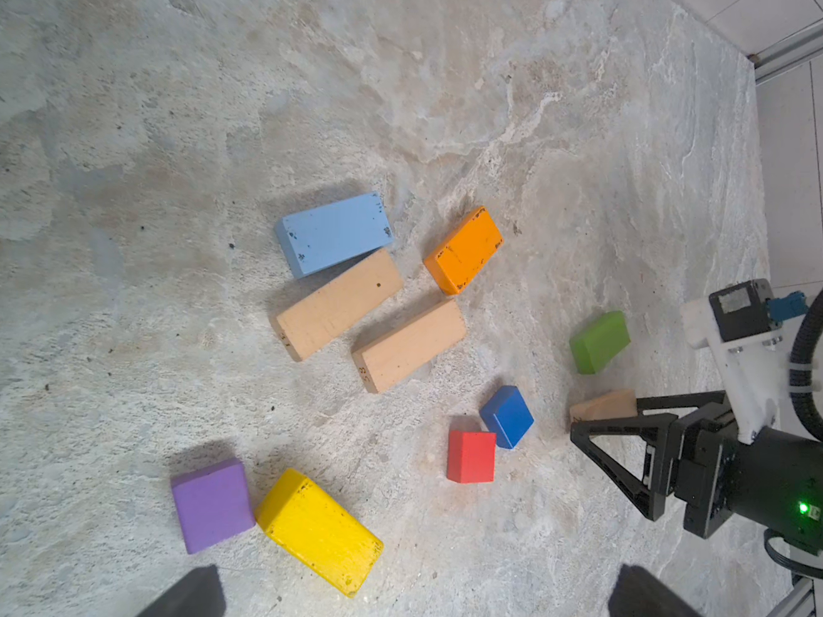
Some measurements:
(1) Sweeping sideways from the photo's centre, which direction gets you to the purple wooden cube at [214, 505] before you hit the edge, left or right?
(A) right (B) left
Solution: B
(2) If the lens is focused on the purple wooden cube at [214, 505], should I tell the photographer to turn the focus nearer or farther to sharpen the orange wooden brick at [464, 250]?
(A) nearer (B) farther
Solution: B
(3) To swap the places of the red wooden cube at [471, 456] and the purple wooden cube at [214, 505], which way in the image must the red wooden cube at [471, 456] move, right or left?
(A) right (B) left
Solution: B
(4) If the image were rotated 90 degrees clockwise, would the blue wooden cube at [508, 416] be above or below the light-blue wooden brick at [336, 234]?
(A) below (B) above
Solution: A
(5) Which is safer from a crop that removes the bottom part of the photo, the red wooden cube at [471, 456] or the light-blue wooden brick at [336, 234]?
(A) the red wooden cube (B) the light-blue wooden brick
Solution: B
(6) Which way would a fan aimed from the orange wooden brick at [464, 250] at the yellow rectangular wooden brick at [318, 532] push the air, right or left as seen by the camera?
(A) right (B) left
Solution: B
